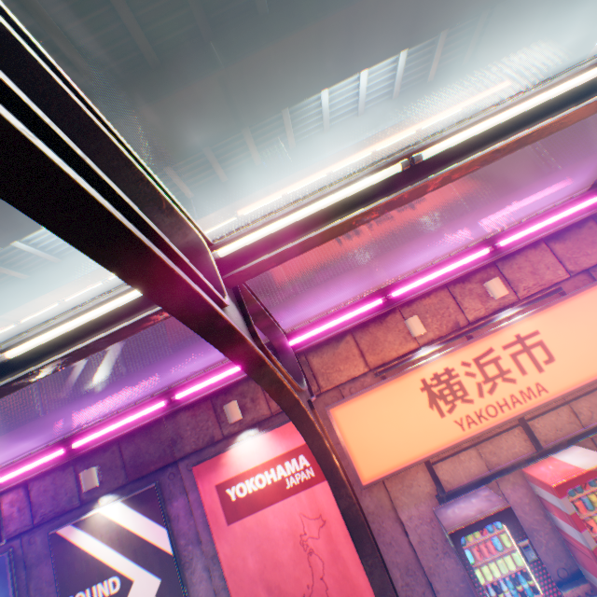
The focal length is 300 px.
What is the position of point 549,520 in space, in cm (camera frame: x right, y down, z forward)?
(469, 413, 557)

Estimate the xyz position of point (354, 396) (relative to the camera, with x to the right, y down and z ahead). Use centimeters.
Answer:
(119, 208, 630)

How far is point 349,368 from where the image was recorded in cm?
670

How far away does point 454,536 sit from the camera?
4852 millimetres

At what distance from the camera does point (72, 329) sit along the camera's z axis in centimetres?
342

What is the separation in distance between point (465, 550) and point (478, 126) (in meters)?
6.26

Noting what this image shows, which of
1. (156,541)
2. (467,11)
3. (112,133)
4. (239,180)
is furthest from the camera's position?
(239,180)

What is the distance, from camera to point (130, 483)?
6.78 metres

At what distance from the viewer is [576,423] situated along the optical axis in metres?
5.88

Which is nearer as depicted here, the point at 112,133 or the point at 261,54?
the point at 112,133

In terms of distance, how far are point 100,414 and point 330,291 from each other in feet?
20.9

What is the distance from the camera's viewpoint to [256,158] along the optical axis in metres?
13.5

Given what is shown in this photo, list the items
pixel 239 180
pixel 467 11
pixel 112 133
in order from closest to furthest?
pixel 112 133 < pixel 467 11 < pixel 239 180

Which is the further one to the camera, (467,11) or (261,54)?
(467,11)

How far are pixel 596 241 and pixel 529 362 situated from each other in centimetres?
329

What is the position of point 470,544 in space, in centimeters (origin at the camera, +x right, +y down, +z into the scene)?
(282, 403, 489)

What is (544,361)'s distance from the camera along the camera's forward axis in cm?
598

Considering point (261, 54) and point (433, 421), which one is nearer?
point (433, 421)

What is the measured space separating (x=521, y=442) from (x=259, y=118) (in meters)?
11.7

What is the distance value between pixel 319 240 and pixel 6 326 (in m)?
18.8

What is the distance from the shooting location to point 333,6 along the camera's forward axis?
849 cm

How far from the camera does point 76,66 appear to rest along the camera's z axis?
8086 mm

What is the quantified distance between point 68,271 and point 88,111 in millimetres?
15625
